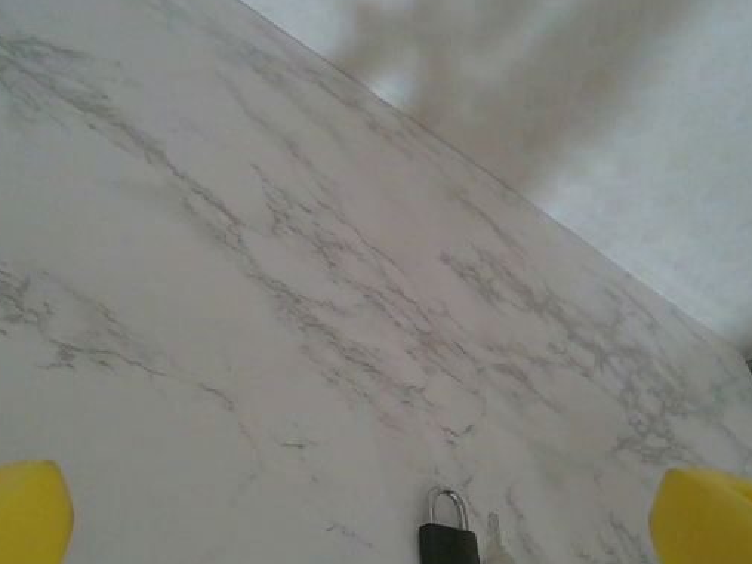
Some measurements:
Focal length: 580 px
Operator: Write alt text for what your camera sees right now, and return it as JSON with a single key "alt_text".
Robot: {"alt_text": "A black padlock with a silver shackle and a key beside it on a white marble-patterned surface, with yellow gripper tips at the lower corners."}
Operator: How far is the black padlock @ (x=447, y=551) from where the fingertips are?
Robot: It measures 19.9 cm.
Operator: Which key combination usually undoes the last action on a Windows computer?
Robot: Ctrl+Z
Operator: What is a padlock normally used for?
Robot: Securing things like gates or lockers
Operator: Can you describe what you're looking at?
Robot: I see a pale marble-patterned surface with grey veins, a dark padlock and what looks like a key at the bottom edge, and my yellow gripper tips in the lower corners.
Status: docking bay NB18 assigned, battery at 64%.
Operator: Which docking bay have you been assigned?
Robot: NB18
